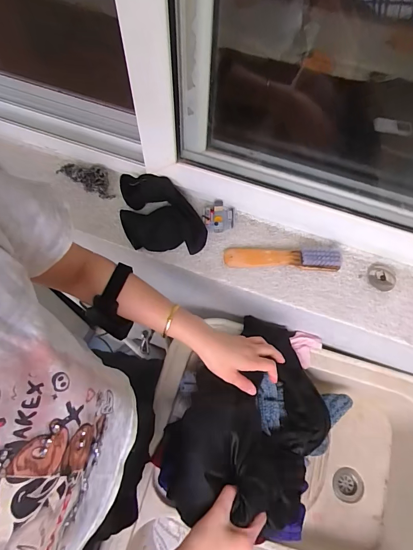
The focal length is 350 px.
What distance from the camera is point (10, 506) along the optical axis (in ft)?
0.846

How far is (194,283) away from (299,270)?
0.636 ft

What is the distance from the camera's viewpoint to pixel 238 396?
55.8cm

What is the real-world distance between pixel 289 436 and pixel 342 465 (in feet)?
0.837

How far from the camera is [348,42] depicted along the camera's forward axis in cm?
151.2

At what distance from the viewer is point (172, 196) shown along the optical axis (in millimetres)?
640

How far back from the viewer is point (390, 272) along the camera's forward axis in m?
0.629

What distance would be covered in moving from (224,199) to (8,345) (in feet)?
1.504

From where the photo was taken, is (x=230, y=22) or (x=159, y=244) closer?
(x=159, y=244)

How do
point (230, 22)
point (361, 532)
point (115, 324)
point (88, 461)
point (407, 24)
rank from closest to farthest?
point (88, 461), point (115, 324), point (361, 532), point (230, 22), point (407, 24)

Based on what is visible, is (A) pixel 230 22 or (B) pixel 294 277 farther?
(A) pixel 230 22

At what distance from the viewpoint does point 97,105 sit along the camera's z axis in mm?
645

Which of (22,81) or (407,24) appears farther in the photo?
(407,24)

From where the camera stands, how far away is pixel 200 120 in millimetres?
561

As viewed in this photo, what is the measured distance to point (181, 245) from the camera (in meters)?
0.641

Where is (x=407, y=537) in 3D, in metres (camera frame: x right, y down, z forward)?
(0.398, 0.520, 0.694)

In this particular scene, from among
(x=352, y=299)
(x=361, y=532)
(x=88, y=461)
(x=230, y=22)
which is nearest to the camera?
(x=88, y=461)

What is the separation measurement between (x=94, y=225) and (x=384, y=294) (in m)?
0.542

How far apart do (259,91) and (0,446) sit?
74.3 cm

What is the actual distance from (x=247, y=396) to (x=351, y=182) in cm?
38.2

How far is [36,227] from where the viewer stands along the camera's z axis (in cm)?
33.5

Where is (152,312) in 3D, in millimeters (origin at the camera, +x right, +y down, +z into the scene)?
(-77, 53, 495)

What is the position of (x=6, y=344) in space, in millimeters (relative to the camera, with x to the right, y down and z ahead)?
(-148, 51, 260)
